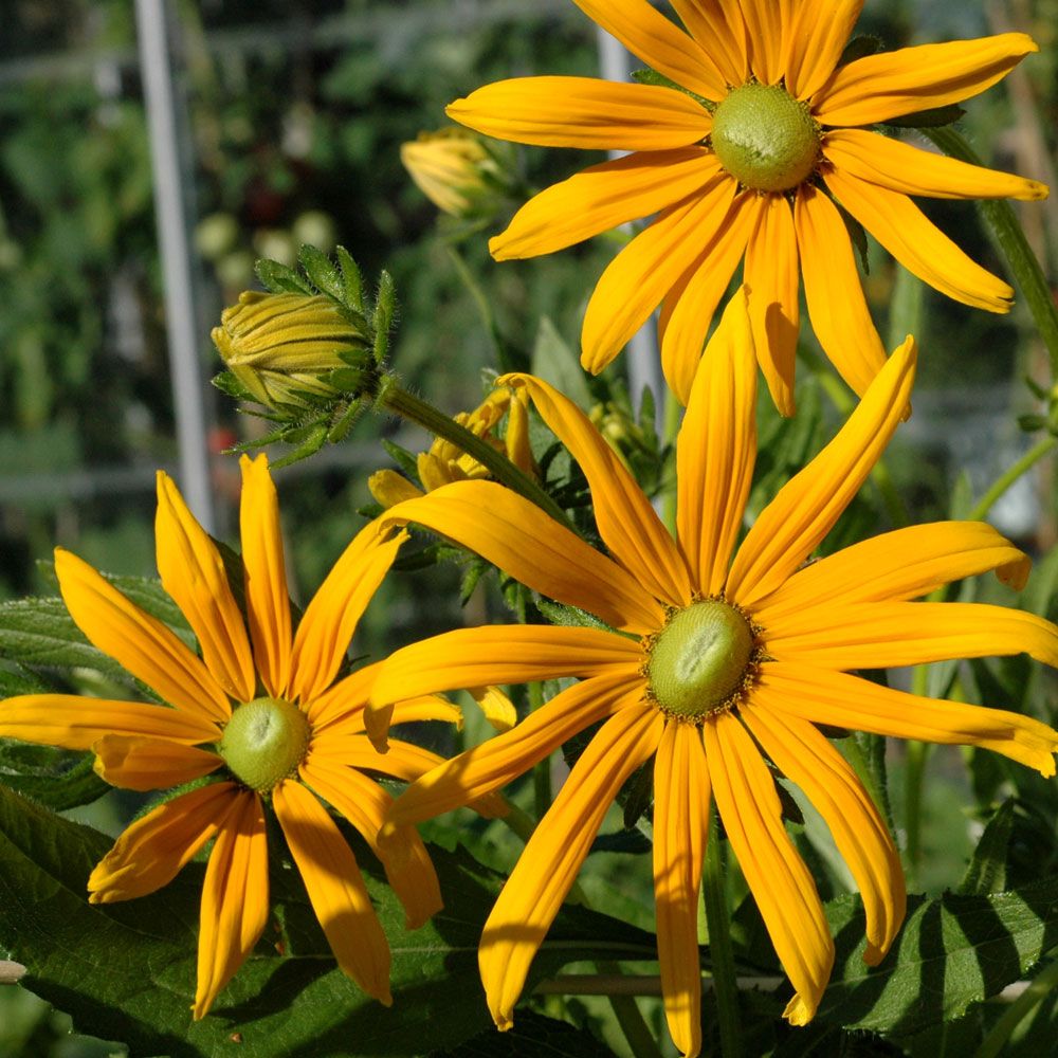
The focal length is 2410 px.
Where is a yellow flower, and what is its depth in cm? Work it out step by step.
Location: (450, 168)
Edges: (413, 140), (485, 196)
Size in the image = sqrt((485 - 413)**2 + (196 - 140)**2) = 91 px
Real size ~ 2.2 cm
Depth = focal length * real size / size in the image = 2410 * 2.2 / 91 = 58.3 cm
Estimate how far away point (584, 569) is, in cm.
36.6
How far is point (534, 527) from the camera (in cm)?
35.5
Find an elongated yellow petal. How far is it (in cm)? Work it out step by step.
Location: (558, 855)
Edges: (488, 1001), (637, 709)
Size in the image = sqrt((637 - 488)**2 + (1001 - 709)**2) = 328 px
Real size ~ 4.8 cm
Depth = focal length * real size / size in the image = 2410 * 4.8 / 328 = 35.3 cm
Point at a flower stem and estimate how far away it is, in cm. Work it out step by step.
Location: (468, 445)
Edges: (383, 384), (571, 528)
Size in the image = sqrt((571 - 383)**2 + (528 - 384)**2) = 237 px
Real size ~ 3.7 cm
Depth = focal length * real size / size in the image = 2410 * 3.7 / 237 = 37.6 cm
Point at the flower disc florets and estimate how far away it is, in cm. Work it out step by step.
Location: (700, 659)
Edges: (668, 712), (733, 606)
Size in the image = sqrt((733 - 668)**2 + (712 - 606)**2) = 124 px
Real size ~ 1.9 cm
Depth = focal length * real size / size in the image = 2410 * 1.9 / 124 = 36.9 cm
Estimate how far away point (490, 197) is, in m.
0.59
